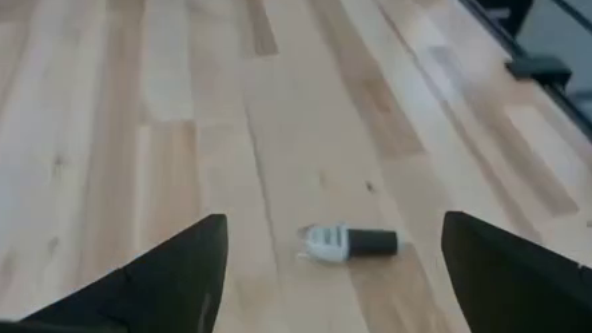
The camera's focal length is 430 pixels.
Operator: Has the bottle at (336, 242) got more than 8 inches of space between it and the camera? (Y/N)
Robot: Y.
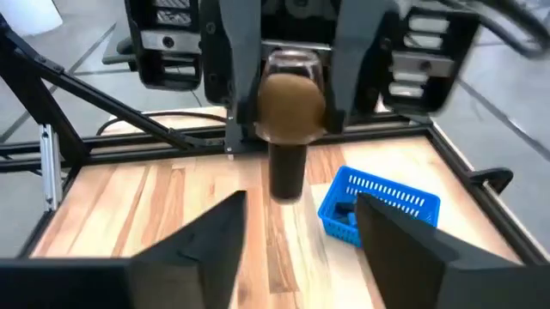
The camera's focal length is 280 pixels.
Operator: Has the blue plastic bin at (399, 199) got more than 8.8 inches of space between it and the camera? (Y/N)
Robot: Y.
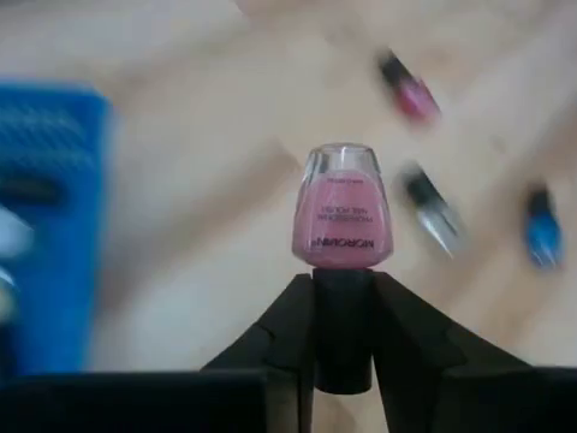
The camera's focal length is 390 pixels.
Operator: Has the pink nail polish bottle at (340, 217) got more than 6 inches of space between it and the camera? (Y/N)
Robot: N.
